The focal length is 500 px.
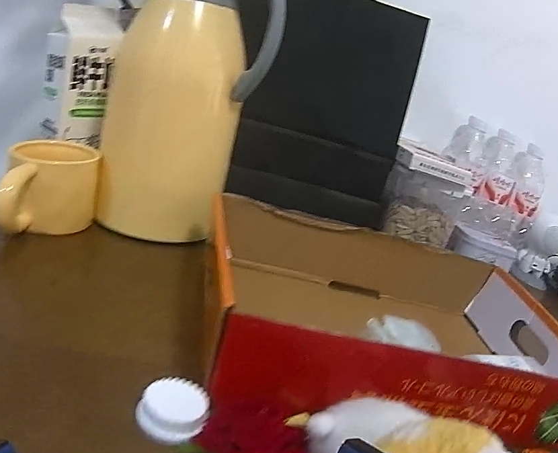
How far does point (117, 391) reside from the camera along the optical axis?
0.281 m

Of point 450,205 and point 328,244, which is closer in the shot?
point 328,244

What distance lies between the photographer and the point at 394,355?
28.6cm

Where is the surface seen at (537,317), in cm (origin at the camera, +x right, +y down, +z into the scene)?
(26.3, 7.7, 45.2)

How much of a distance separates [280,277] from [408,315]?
0.142m

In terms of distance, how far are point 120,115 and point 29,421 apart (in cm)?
32.4

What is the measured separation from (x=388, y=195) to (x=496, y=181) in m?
0.220

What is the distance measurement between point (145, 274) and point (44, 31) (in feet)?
1.498

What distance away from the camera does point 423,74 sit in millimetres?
748

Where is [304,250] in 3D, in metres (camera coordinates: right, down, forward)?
(0.025, 0.023, 0.506)

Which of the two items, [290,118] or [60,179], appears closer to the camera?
[60,179]

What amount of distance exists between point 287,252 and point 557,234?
0.565 m

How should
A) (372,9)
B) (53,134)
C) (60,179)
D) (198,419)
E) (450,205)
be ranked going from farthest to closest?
(450,205) → (372,9) → (53,134) → (60,179) → (198,419)

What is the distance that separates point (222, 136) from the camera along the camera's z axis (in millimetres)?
502

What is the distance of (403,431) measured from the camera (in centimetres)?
20.0

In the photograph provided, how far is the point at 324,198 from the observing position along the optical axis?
66.8 cm

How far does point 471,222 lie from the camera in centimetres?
77.6

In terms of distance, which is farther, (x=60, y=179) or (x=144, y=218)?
(x=144, y=218)

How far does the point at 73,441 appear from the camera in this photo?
0.232 m

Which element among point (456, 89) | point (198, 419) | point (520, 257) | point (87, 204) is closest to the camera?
point (198, 419)

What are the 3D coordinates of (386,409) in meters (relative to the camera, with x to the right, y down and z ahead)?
(0.057, 0.089, 0.239)

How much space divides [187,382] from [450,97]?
0.662 meters

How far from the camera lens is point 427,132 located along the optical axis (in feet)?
2.556
